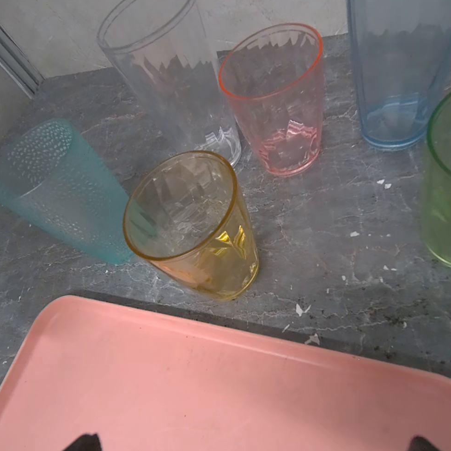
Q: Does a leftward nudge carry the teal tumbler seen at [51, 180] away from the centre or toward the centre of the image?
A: away from the centre
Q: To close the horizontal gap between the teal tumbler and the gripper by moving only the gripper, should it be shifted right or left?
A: left
